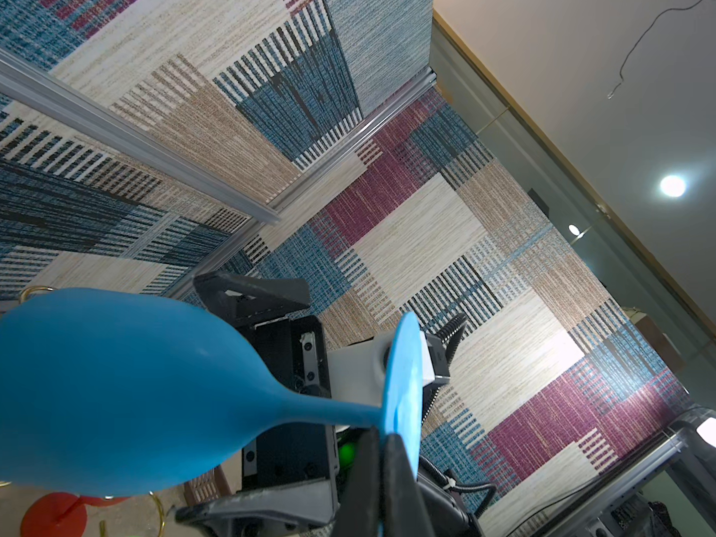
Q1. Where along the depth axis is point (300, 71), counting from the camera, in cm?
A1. 61.7 cm

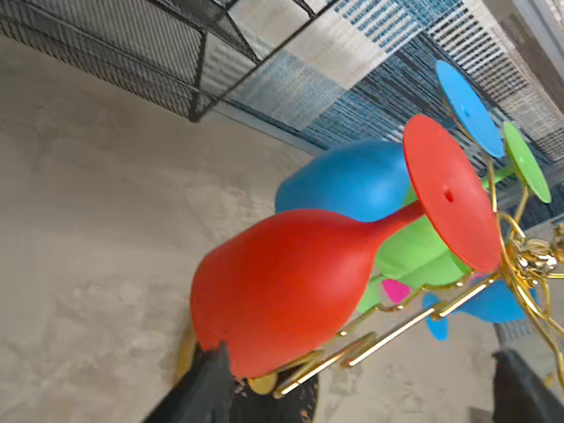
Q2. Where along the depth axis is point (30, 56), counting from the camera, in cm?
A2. 42.2 cm

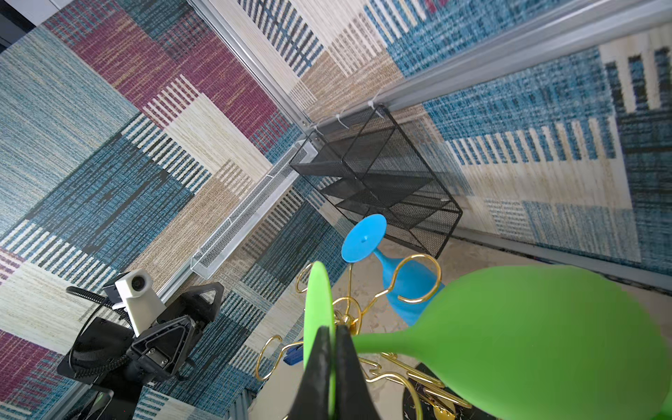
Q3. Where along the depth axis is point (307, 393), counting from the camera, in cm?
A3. 6.3 cm

